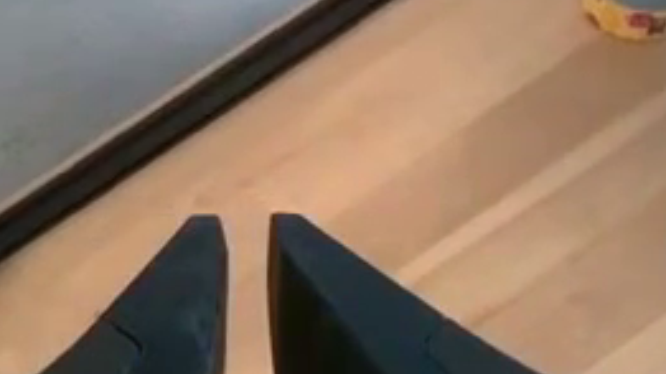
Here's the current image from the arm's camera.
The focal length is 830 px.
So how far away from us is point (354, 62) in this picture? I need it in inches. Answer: approximately 21.2 inches
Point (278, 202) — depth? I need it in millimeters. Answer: approximately 507 millimeters
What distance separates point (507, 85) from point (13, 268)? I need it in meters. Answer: approximately 0.327 meters
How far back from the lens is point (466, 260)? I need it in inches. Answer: approximately 19.1 inches
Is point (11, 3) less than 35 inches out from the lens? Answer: no
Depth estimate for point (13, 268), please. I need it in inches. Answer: approximately 19.8 inches
